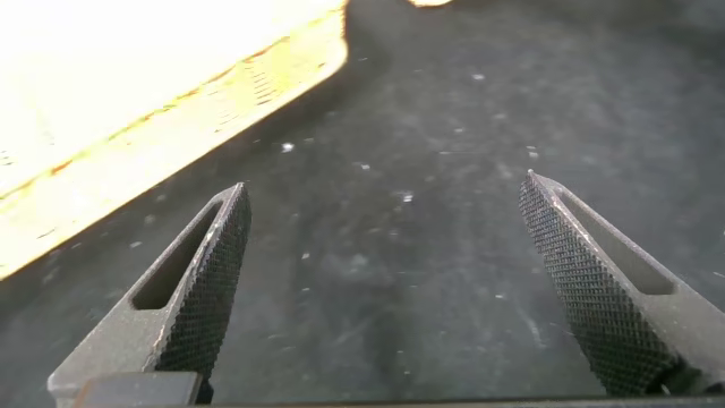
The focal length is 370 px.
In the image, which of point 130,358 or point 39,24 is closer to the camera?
point 130,358

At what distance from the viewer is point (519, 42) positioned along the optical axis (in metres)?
0.303

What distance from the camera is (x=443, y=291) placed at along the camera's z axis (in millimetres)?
228

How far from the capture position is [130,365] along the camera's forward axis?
0.212ft

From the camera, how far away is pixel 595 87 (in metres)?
0.290

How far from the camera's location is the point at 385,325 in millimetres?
219

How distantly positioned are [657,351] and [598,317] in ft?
0.053

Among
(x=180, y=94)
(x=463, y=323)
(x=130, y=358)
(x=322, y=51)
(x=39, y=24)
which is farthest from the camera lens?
(x=39, y=24)

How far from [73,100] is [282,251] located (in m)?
0.186

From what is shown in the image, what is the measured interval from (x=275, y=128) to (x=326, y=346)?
0.499 ft

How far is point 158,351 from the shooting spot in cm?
6.7

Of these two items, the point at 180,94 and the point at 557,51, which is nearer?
the point at 180,94

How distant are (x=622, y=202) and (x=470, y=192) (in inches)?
4.28

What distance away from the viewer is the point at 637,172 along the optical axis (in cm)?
26.4

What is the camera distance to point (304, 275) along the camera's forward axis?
228mm

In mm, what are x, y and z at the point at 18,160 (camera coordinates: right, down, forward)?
(-221, -28, 238)

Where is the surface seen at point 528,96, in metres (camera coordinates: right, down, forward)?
(0.135, -0.083, 0.284)

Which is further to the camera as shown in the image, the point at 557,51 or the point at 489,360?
the point at 557,51

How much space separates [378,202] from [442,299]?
74 millimetres

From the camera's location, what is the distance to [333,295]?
0.224 metres

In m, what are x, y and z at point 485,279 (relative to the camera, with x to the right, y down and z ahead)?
(0.083, 0.049, 0.232)

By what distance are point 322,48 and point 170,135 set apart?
0.116m

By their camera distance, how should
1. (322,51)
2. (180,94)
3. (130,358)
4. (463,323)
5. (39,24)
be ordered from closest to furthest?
1. (130,358)
2. (180,94)
3. (463,323)
4. (322,51)
5. (39,24)
